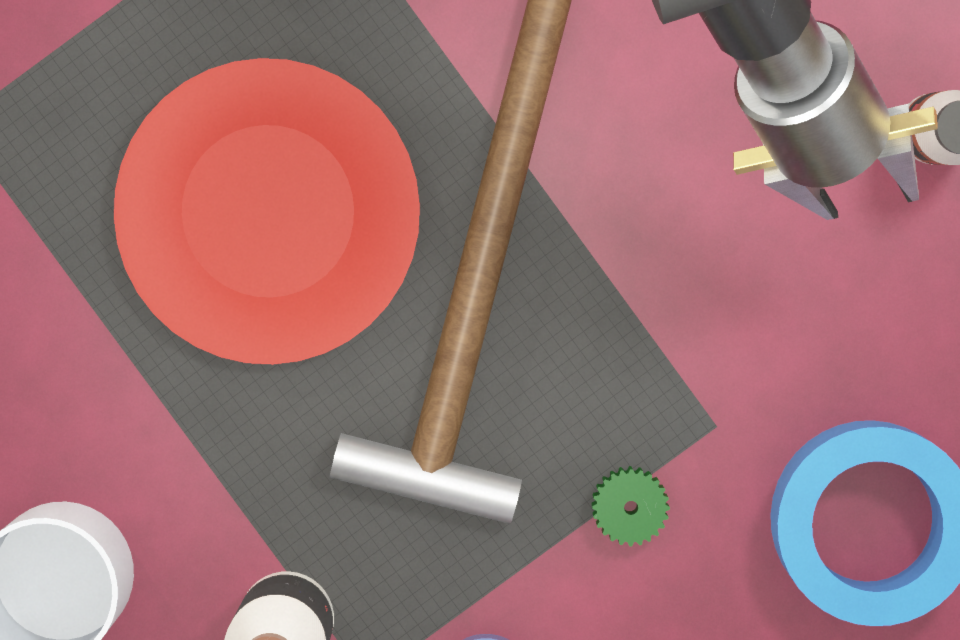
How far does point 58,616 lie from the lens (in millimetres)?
1998

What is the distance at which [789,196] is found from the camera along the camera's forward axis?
69.93 inches

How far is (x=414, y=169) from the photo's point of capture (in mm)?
1988

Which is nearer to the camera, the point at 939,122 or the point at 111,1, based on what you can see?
the point at 939,122

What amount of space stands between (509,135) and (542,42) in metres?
0.057

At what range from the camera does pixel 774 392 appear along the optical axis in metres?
1.995

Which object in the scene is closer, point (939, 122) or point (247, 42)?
point (939, 122)

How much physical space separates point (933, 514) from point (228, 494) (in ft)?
1.368

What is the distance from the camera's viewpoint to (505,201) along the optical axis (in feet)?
6.445

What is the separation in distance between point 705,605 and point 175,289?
365 millimetres

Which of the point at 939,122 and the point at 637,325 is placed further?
the point at 637,325

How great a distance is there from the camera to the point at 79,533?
1909mm

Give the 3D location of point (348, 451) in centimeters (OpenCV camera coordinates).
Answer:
(-7.7, 7.7, 197.1)

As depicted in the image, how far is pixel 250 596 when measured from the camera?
1.927 metres

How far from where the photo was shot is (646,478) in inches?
77.82

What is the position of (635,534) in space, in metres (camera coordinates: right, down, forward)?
(0.091, 0.126, 1.978)

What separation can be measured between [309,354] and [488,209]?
136 millimetres
